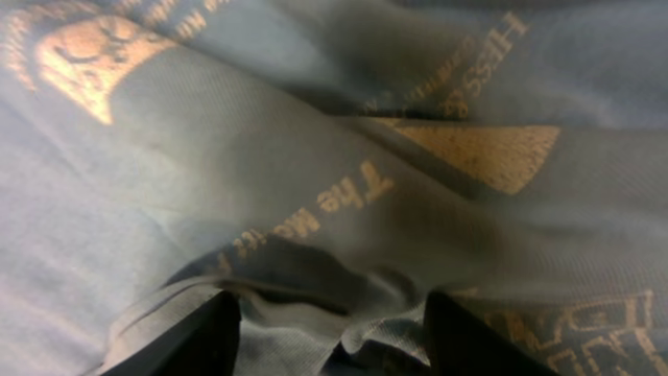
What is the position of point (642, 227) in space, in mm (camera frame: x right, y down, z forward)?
(75, 10, 81)

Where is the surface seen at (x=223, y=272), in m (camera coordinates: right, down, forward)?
(-0.032, 0.026, 0.102)

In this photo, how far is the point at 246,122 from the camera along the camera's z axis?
0.274 ft

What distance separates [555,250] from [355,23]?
77 mm

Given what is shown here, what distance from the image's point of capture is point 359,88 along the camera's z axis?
0.09 meters

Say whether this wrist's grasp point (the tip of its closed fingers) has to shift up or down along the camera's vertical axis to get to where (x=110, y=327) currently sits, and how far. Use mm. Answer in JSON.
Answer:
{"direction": "down", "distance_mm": 19}

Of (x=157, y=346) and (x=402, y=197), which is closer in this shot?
(x=157, y=346)

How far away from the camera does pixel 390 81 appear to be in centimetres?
8.4

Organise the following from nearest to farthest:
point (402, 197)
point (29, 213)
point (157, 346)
point (157, 346) → point (402, 197) → point (29, 213)

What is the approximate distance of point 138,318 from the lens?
0.12 metres

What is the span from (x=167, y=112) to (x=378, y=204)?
58 mm

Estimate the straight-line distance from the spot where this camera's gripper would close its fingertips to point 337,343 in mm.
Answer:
11

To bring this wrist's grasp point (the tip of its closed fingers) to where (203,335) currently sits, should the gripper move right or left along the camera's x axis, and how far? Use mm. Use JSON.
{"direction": "left", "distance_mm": 26}

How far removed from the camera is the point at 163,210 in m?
0.10

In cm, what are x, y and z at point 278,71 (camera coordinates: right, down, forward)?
(-1.4, -3.1, 9.0)

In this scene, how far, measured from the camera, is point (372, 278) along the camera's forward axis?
9.1 cm

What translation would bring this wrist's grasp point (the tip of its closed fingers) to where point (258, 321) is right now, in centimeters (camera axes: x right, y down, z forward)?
(-2.1, 0.5, 0.4)

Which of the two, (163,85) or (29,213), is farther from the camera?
(29,213)

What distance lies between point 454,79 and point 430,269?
0.157ft

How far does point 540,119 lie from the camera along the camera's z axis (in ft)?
0.26

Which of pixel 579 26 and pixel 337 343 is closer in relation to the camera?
pixel 579 26

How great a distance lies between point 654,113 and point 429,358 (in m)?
0.08

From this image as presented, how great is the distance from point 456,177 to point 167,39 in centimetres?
8.6

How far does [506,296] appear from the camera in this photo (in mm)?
91

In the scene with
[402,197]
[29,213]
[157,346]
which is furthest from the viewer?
[29,213]

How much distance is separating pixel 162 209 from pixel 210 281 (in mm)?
26

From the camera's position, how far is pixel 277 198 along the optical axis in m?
0.09
